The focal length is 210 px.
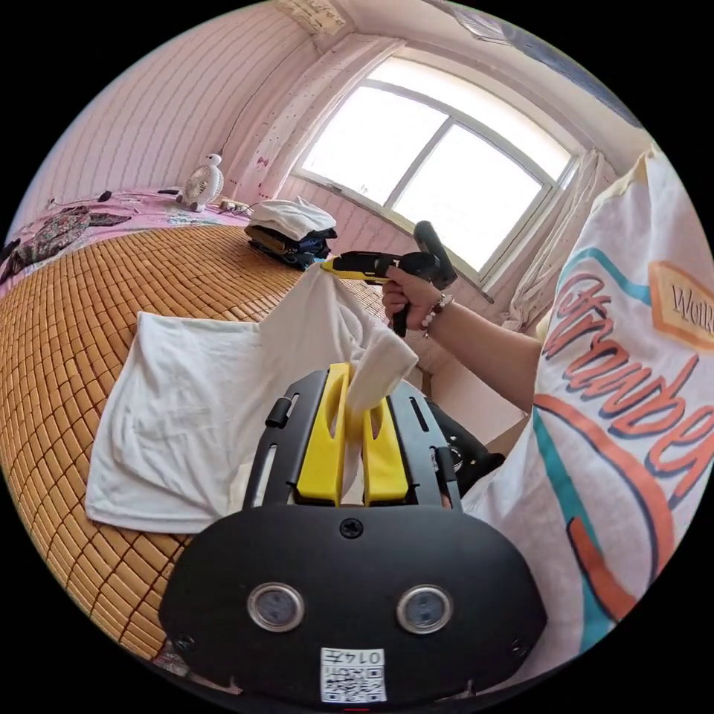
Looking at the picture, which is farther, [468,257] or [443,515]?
[468,257]

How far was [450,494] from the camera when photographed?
0.191 ft

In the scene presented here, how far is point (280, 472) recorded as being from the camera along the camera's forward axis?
0.206 feet

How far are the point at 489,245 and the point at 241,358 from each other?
5.992 ft

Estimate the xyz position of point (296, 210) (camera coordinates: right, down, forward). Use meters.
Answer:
(-0.207, -0.482, 0.545)

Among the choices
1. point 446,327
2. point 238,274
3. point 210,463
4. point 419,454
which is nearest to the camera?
point 419,454

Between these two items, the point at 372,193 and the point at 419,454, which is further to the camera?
the point at 372,193

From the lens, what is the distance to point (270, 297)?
461 millimetres

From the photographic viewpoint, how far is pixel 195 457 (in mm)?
170

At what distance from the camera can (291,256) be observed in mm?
621

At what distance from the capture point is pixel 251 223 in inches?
21.03

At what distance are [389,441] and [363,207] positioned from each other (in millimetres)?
1676

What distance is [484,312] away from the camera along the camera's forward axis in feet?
4.645

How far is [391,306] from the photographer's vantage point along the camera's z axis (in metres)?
0.312

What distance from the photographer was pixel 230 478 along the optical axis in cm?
17.9

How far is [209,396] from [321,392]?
0.223 meters

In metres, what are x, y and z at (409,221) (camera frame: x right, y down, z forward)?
(0.367, -1.082, 1.368)

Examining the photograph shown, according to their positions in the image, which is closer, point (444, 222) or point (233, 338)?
point (233, 338)

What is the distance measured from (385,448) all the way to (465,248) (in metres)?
1.803

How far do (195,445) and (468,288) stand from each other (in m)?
1.665

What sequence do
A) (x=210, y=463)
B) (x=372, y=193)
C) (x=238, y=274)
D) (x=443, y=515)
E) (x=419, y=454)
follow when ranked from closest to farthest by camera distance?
(x=443, y=515), (x=419, y=454), (x=210, y=463), (x=238, y=274), (x=372, y=193)

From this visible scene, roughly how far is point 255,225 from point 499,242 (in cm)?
169.4

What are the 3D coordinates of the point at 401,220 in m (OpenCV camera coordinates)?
(0.300, -1.074, 1.357)
